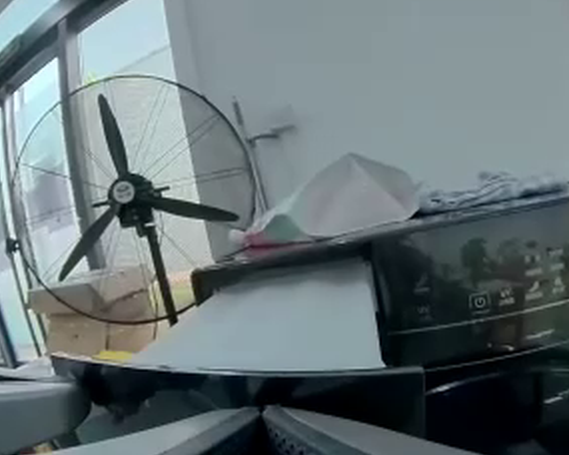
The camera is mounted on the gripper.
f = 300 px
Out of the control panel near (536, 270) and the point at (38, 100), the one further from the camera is the point at (38, 100).
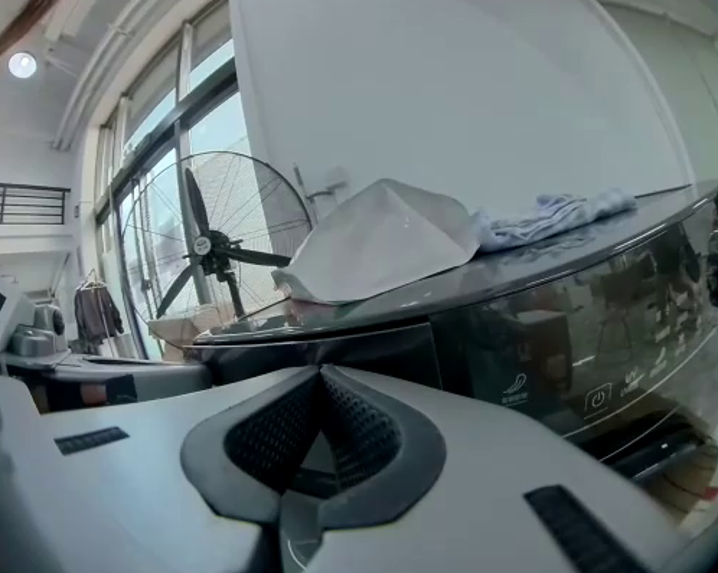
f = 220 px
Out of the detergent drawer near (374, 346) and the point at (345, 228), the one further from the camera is the point at (345, 228).
